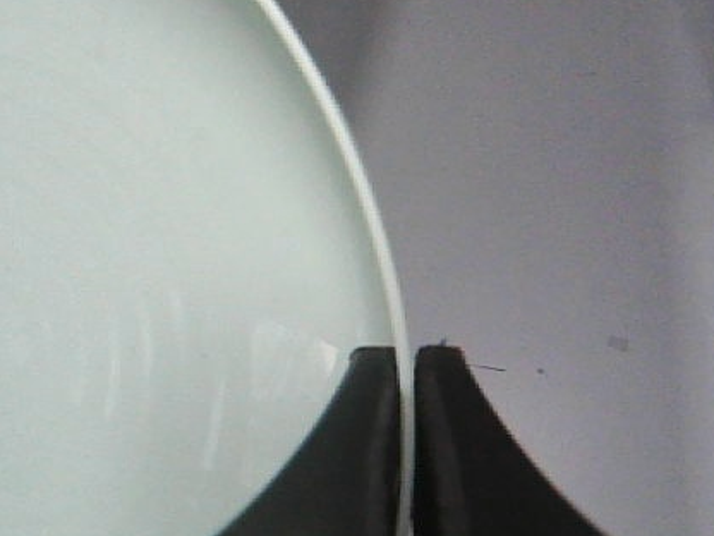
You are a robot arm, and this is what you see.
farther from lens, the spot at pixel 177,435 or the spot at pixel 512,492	The spot at pixel 177,435
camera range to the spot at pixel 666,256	1.31 metres
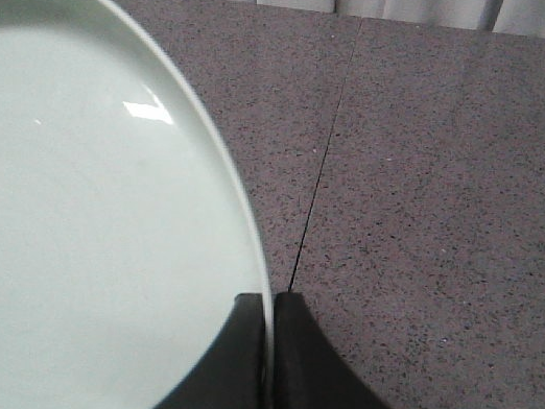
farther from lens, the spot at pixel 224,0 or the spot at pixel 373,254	The spot at pixel 224,0
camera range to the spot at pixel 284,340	0.09 metres
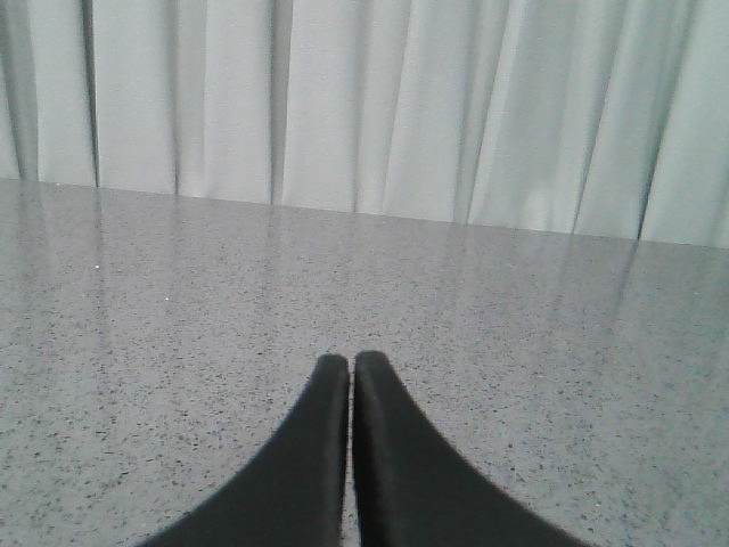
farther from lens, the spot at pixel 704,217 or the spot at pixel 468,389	The spot at pixel 704,217
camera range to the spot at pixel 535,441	0.32 metres
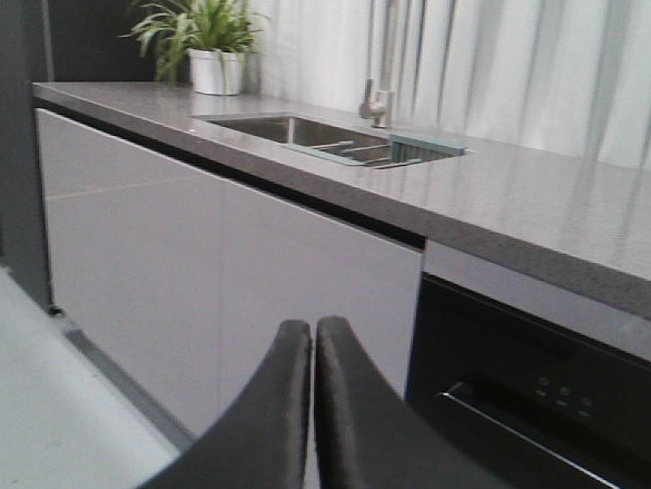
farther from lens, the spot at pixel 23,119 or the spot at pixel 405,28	The spot at pixel 23,119
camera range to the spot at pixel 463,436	0.73 metres
